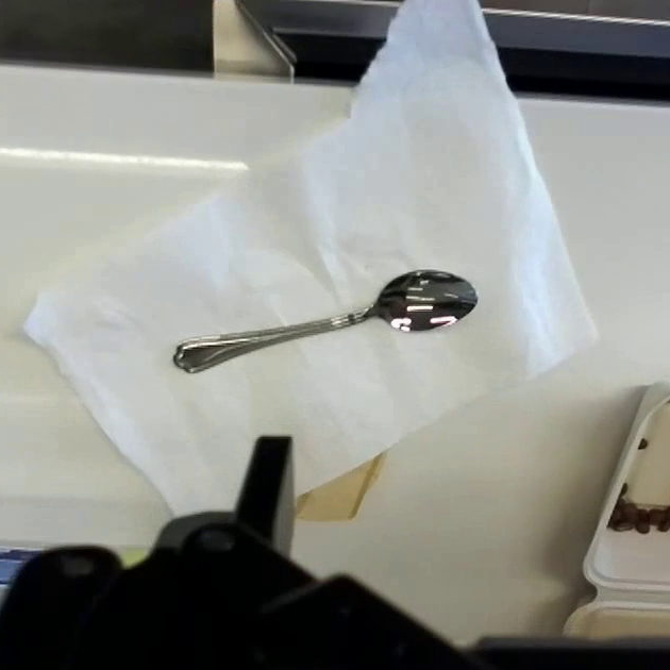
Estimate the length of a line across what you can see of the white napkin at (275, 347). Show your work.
Real size ≈ 28.4 cm
Endpoints: (131, 461), (530, 147)
Size in the image = √((530 - 131)² + (461 - 147)²) = 508 px
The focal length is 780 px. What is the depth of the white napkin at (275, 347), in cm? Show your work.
Distance from the camera = focal length × real size / size in the image = 780 × 28.4 / 508 = 43.6 cm
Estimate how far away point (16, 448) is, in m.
0.45
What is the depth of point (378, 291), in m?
0.43
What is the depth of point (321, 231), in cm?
41.2
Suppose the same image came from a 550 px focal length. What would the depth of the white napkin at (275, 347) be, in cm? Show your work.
Distance from the camera = focal length × real size / size in the image = 550 × 28.4 / 508 = 30.7 cm
